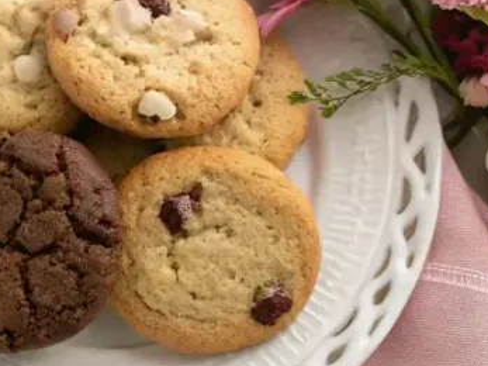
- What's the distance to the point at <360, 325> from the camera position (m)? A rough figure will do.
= 0.60
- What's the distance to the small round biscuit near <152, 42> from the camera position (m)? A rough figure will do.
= 0.60
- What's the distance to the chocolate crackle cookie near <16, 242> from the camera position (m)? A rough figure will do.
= 0.59
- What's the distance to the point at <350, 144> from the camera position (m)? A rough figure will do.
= 0.62
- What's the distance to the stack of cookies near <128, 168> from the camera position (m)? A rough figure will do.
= 0.62
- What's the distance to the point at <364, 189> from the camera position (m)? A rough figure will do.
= 0.61
